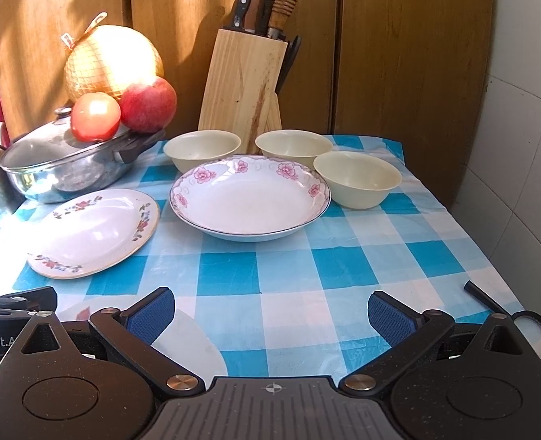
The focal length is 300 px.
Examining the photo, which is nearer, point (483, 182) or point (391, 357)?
point (391, 357)

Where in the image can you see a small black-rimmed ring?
(532,330)

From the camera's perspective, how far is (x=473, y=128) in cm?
57.4

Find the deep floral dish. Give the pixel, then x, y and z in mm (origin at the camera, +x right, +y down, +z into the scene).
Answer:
(250,201), at (-24, -22, 363)

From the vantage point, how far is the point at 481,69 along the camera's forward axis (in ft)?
1.60

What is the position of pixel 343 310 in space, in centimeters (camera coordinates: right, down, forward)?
(6.1, 7.6, 23.9)

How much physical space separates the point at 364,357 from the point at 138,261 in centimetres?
22.7

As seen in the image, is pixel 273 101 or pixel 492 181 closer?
pixel 273 101

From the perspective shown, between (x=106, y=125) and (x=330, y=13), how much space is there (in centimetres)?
41.6

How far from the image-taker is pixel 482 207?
23.02 inches

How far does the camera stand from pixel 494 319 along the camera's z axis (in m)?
0.07

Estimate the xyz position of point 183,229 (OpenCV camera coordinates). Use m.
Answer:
(-0.097, 0.010, 0.326)

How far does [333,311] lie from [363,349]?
0.04 meters

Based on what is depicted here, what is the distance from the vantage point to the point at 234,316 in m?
0.23

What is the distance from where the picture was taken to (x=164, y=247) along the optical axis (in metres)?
0.30

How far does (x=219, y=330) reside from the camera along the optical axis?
221 millimetres

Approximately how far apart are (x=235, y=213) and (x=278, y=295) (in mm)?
125

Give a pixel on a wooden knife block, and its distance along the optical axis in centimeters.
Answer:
(246, 88), 44.3 centimeters

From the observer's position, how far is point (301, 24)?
448 millimetres

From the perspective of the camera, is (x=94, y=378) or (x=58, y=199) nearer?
(x=94, y=378)
